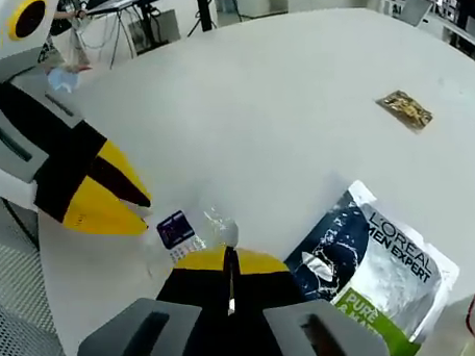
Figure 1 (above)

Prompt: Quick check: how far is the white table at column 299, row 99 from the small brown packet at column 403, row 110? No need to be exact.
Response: 13 cm

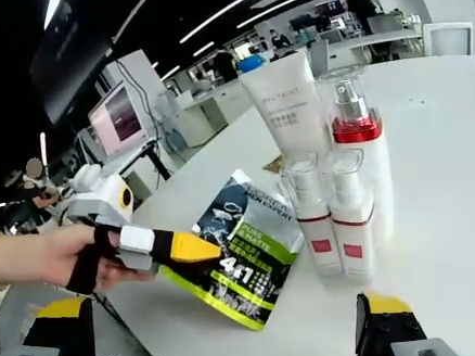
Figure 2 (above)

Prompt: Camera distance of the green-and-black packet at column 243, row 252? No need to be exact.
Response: 23 cm

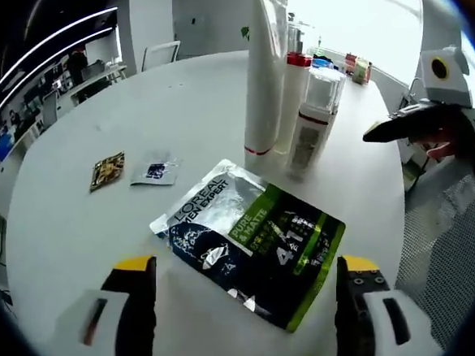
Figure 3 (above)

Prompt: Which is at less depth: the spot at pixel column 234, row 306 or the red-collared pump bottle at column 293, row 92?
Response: the spot at pixel column 234, row 306

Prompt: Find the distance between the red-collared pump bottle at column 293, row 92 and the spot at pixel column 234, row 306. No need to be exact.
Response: 20 cm

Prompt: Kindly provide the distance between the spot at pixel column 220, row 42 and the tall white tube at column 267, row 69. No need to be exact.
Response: 304 cm

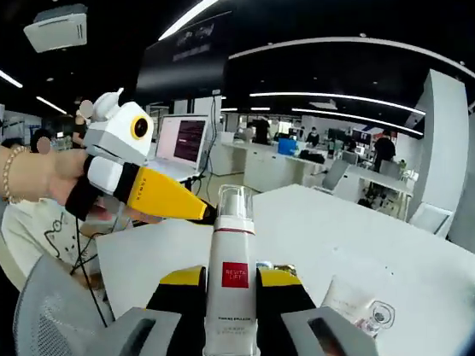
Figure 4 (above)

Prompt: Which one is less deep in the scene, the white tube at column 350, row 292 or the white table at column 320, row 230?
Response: the white tube

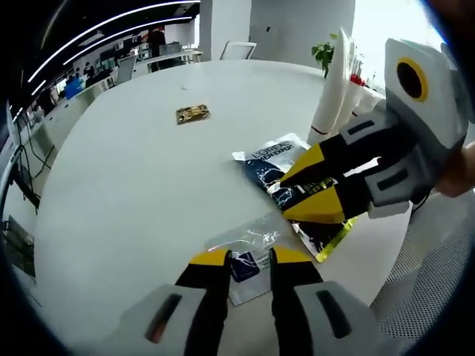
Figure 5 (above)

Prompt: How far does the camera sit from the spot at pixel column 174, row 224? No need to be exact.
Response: 14 cm

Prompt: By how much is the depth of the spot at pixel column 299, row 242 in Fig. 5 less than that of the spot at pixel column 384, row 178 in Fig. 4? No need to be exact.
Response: 208 cm

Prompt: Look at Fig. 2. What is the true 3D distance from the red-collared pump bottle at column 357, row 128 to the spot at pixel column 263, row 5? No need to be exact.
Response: 569 cm

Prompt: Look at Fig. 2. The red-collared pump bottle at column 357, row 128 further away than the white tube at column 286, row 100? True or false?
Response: false

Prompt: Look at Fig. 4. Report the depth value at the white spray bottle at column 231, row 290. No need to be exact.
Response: 8 cm

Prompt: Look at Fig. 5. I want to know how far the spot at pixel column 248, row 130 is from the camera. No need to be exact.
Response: 25 cm

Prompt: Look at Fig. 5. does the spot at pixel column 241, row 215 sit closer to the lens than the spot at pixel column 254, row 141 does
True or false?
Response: true

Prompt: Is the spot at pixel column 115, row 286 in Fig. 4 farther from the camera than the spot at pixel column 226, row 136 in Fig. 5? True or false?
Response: true

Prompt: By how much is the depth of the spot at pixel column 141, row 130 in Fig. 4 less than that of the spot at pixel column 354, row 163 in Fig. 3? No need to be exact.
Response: 4 cm

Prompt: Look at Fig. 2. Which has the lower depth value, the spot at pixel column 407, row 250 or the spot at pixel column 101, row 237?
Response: the spot at pixel column 407, row 250

